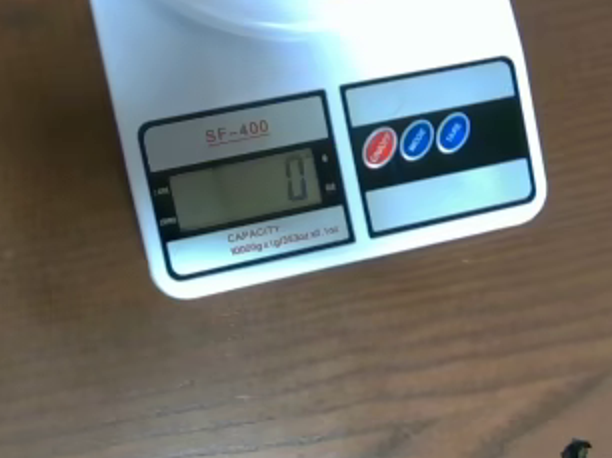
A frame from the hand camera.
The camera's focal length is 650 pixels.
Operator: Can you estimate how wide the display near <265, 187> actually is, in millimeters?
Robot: ~19mm
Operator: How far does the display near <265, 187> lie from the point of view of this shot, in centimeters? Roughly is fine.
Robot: ~23cm
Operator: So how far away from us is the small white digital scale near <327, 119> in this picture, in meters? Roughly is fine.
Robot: ~0.23m
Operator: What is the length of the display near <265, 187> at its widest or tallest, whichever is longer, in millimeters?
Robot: ~50mm
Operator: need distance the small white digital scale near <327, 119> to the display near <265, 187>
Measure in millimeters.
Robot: ~33mm
